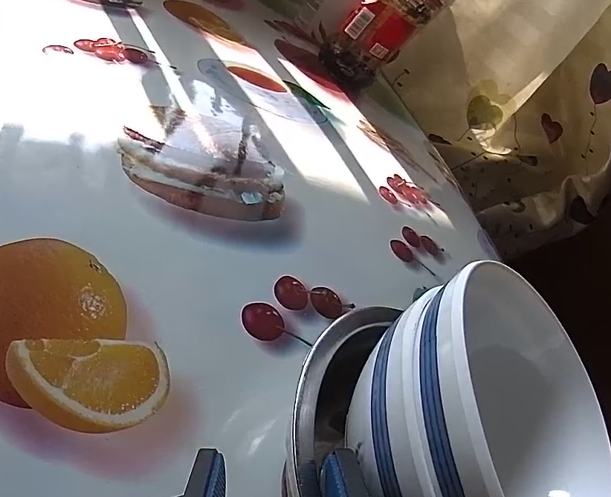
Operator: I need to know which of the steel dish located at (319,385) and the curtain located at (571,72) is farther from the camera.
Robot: the curtain
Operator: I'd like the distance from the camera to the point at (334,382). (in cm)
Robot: about 13.9cm
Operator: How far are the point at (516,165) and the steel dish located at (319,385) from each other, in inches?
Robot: about 25.2in
